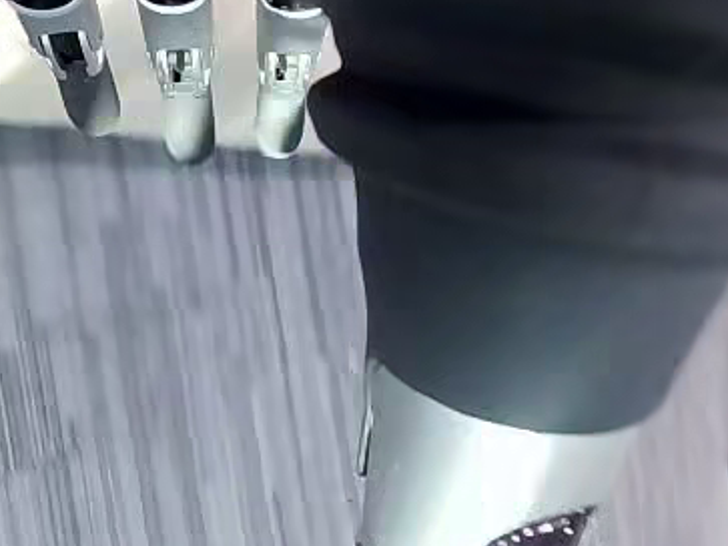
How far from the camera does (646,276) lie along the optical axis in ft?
0.185

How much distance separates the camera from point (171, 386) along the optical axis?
72.1 centimetres

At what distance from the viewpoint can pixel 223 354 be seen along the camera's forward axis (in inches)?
31.24

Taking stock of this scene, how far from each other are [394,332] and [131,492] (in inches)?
27.22

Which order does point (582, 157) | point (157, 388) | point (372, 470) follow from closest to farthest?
1. point (582, 157)
2. point (372, 470)
3. point (157, 388)

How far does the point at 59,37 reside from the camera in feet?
0.402

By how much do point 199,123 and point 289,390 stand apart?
761 millimetres

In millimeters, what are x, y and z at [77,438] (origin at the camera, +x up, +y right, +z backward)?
(-171, -296, -614)

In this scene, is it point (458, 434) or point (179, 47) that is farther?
point (179, 47)

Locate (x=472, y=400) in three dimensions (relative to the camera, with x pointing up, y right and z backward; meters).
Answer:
(-0.013, 0.011, -0.063)

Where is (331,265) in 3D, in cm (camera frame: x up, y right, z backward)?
(1.2, -5.4, -99.6)

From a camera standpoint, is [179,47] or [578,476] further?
[179,47]

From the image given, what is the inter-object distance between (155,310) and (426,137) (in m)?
0.706

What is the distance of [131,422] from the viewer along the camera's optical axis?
0.671 metres

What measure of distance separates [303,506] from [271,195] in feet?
1.481

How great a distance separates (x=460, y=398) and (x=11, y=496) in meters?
0.630

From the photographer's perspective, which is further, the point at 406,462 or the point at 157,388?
the point at 157,388

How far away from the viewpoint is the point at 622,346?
0.060 metres

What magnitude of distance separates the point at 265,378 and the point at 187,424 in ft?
0.471

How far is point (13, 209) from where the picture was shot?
57.6cm

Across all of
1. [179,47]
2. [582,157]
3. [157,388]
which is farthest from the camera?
[157,388]

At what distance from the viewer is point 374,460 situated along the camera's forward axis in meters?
0.074

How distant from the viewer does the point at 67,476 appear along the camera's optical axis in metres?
0.602
